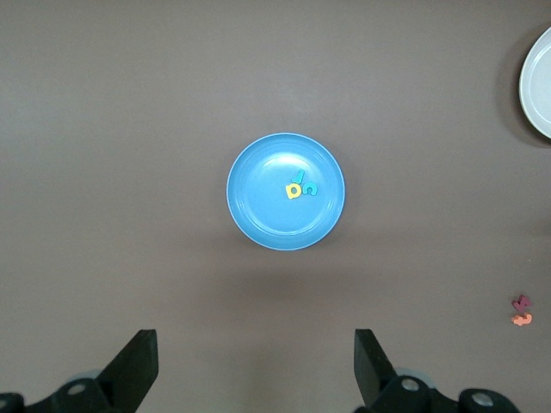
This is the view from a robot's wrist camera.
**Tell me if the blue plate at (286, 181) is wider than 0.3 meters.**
no

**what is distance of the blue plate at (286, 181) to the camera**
57.0 centimeters or so.

